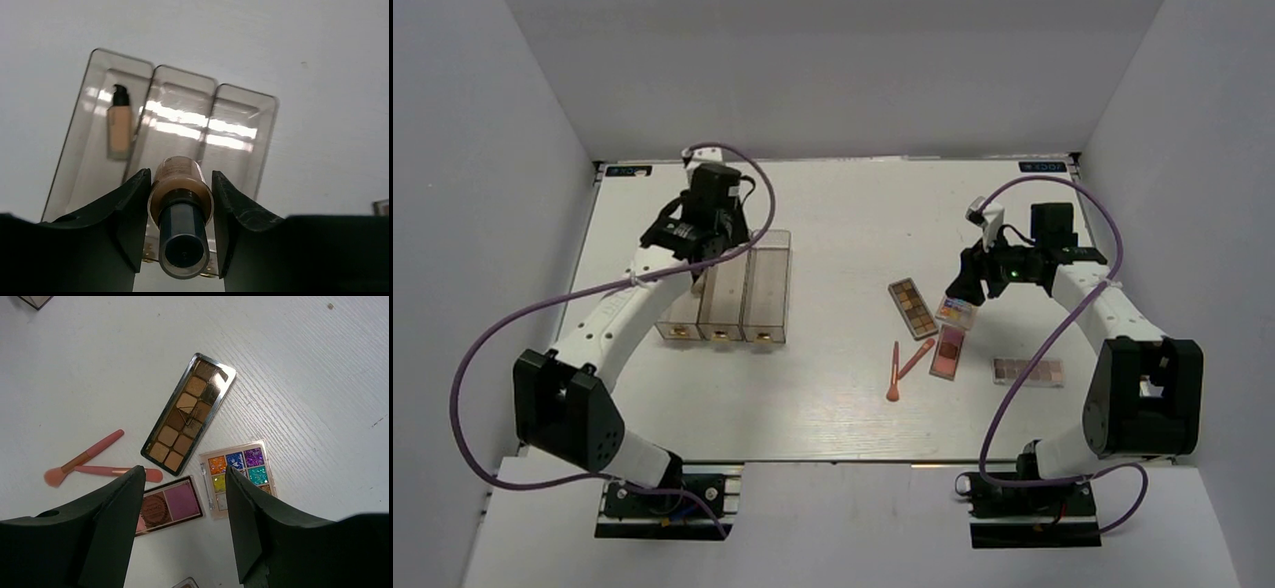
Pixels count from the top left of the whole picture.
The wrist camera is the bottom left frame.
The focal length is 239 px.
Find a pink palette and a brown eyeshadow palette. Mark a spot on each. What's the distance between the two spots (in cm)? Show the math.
Pink palette: at (167, 506), depth ≈ 26.2 cm
Brown eyeshadow palette: at (189, 415), depth ≈ 26.2 cm
Offset in the image plane ≈ 10.3 cm
Depth offset = 26.2 - 26.2 = 0.0 cm
Straight-line distance = √(offset in the image plane² + depth offset²) = √(10.3² + 0.0²) = 10.3 cm
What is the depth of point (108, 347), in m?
0.293
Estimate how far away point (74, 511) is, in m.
0.078
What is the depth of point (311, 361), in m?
0.243
